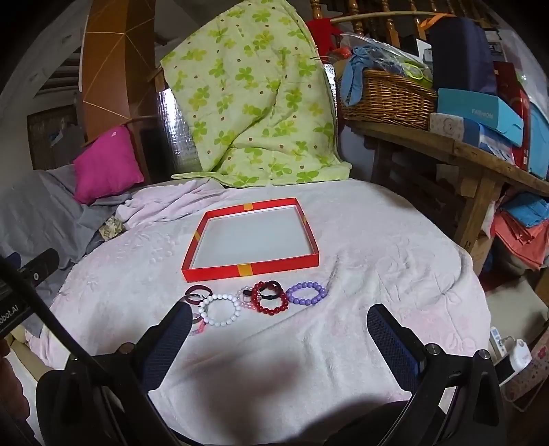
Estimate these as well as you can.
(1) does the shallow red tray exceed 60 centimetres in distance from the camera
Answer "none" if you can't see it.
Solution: No
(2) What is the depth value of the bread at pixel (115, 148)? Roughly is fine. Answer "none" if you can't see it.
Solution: none
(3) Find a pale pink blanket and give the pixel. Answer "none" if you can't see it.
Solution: (360, 240)
